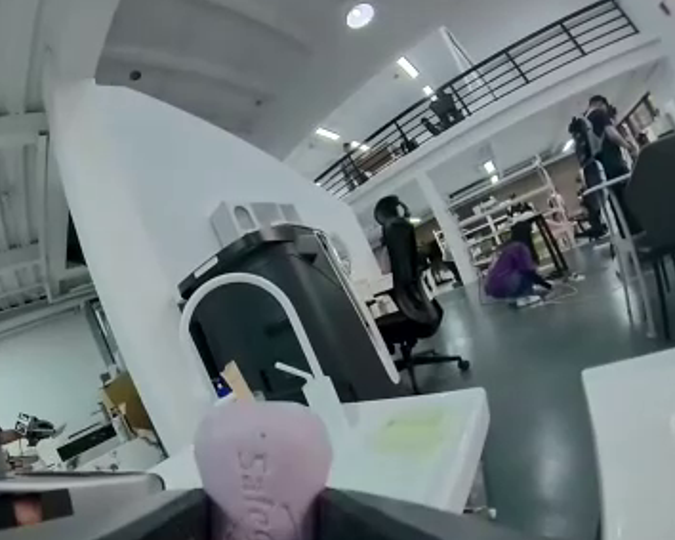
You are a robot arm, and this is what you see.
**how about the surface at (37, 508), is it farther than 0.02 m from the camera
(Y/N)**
Y

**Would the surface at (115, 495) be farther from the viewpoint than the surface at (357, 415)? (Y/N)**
N

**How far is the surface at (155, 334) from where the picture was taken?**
about 0.885 m

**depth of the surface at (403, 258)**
about 1.653 m

